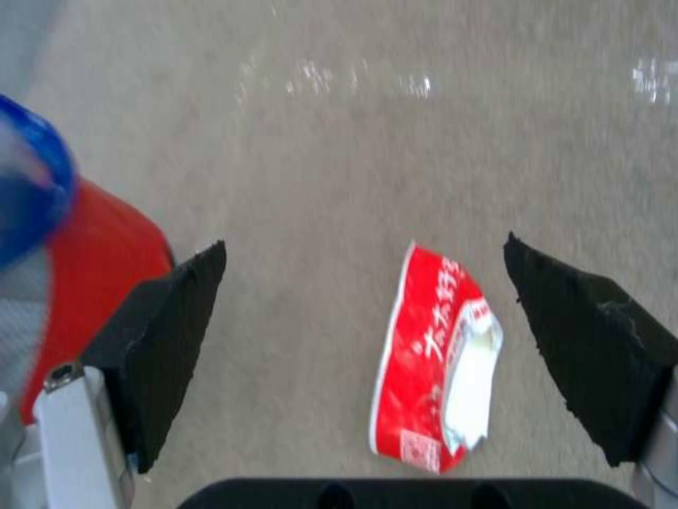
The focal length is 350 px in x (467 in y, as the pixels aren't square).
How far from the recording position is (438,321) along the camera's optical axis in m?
0.34

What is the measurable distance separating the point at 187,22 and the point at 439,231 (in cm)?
52.4

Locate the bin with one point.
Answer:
(99,261)

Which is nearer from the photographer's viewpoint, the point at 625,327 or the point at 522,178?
the point at 625,327

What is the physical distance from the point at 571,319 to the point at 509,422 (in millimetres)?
268

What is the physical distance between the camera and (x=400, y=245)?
0.39 metres

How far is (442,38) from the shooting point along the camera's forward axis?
0.44 meters

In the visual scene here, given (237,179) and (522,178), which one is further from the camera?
(237,179)

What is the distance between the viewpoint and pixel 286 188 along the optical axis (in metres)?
0.46

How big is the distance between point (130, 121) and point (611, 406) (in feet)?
2.26

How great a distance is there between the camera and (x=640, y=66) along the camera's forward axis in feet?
1.17

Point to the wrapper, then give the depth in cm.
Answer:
(424, 353), 33.3 cm

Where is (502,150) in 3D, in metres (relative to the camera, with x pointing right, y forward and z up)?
(0.180, 0.381, 0.086)

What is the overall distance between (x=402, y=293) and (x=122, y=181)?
47.6 centimetres

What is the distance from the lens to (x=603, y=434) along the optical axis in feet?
0.27

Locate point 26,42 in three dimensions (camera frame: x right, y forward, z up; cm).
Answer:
(-72.0, 78.7, 36.1)

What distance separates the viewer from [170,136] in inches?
21.46

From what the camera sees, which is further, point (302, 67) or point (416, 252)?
point (302, 67)

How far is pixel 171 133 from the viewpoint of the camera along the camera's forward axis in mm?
546
